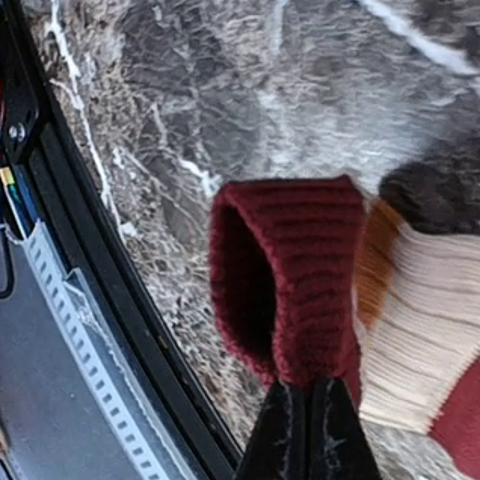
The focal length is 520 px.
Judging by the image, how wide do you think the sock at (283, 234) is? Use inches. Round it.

around 1 inch

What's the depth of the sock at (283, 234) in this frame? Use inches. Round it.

around 4 inches

